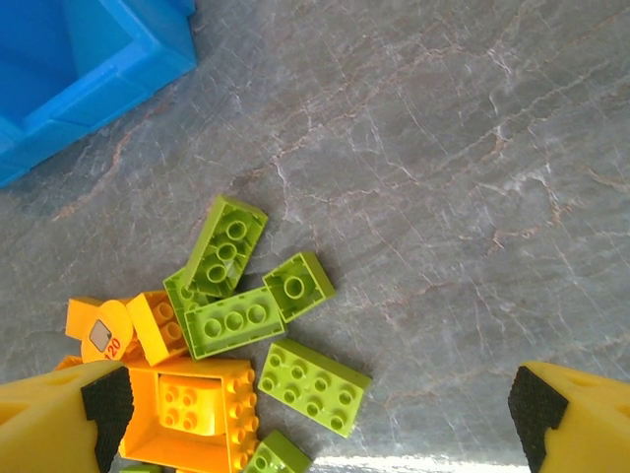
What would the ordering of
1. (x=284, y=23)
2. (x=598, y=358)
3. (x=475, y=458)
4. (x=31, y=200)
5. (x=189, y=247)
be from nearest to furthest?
(x=598, y=358)
(x=475, y=458)
(x=284, y=23)
(x=189, y=247)
(x=31, y=200)

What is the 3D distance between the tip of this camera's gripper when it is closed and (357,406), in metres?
0.14

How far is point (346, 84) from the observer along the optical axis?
0.25 meters

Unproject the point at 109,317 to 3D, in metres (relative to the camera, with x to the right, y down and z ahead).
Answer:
(-0.154, 0.062, 0.280)

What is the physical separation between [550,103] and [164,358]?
0.28 meters

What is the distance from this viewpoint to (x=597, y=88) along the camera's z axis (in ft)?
0.63

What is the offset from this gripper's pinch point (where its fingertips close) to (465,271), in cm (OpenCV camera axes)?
(8.2, -1.4, 12.2)

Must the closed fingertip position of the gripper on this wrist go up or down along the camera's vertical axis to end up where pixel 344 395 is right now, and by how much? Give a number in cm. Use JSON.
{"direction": "down", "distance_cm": 5.8}

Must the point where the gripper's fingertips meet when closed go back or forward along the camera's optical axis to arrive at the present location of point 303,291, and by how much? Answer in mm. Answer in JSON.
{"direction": "forward", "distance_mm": 136}

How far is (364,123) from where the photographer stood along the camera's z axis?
241 mm

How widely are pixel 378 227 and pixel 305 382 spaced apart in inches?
4.08

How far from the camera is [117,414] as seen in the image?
0.290ft

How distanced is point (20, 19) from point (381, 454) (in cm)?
41.3

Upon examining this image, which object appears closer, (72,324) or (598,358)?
(598,358)

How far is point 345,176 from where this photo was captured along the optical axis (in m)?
0.24

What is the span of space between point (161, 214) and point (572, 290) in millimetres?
280

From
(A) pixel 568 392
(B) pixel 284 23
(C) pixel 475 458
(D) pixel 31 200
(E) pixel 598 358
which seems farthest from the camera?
(D) pixel 31 200

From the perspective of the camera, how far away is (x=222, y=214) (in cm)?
24.1

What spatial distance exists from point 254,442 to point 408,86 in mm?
248

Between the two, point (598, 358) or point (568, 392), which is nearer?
point (568, 392)

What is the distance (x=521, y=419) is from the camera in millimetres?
90

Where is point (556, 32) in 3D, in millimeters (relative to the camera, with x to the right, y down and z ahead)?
(125, -106, 201)

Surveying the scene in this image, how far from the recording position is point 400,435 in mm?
226

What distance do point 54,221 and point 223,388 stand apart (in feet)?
0.81

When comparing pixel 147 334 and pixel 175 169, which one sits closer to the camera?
pixel 147 334

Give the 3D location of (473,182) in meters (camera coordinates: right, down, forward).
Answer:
(0.087, -0.028, 0.215)

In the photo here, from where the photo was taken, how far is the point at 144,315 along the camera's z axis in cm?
26.8
